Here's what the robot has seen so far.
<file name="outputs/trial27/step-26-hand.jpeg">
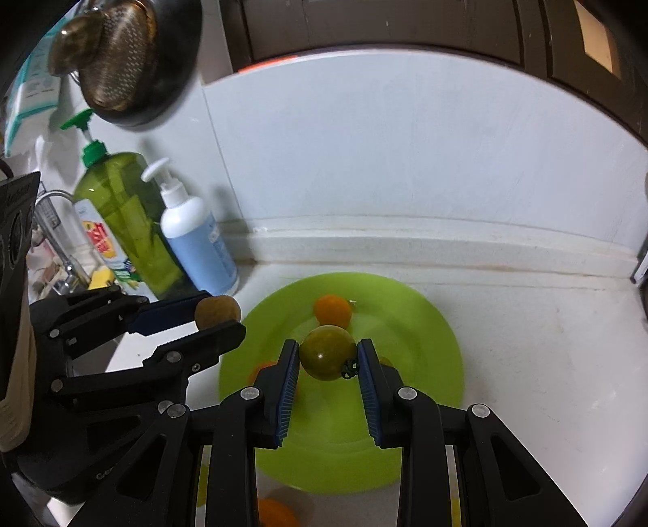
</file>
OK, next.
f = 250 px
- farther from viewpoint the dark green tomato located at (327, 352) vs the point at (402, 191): point at (402, 191)
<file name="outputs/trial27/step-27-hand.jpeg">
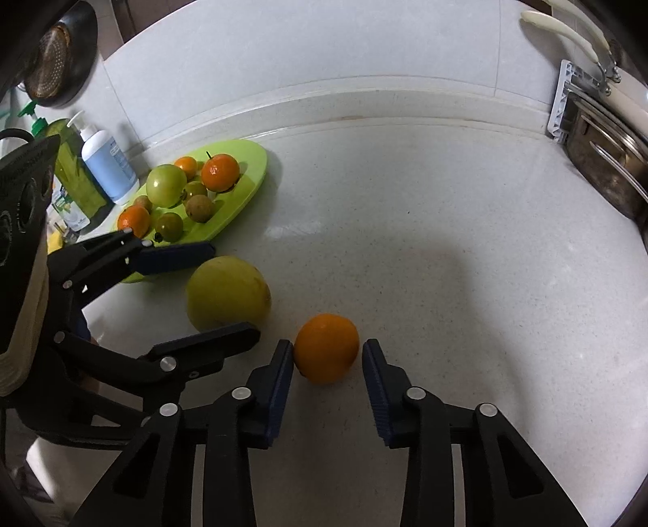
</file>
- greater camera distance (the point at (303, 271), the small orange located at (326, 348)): point at (303, 271)
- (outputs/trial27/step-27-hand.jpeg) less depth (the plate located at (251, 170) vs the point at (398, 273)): point at (398, 273)
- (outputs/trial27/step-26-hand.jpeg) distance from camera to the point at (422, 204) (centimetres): 26
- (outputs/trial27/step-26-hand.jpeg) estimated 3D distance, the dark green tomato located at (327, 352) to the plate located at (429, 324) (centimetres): 15
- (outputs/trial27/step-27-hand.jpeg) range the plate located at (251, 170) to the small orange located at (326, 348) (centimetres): 19
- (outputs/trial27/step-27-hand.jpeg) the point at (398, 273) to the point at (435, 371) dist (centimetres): 7
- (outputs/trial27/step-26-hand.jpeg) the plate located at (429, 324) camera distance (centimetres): 22
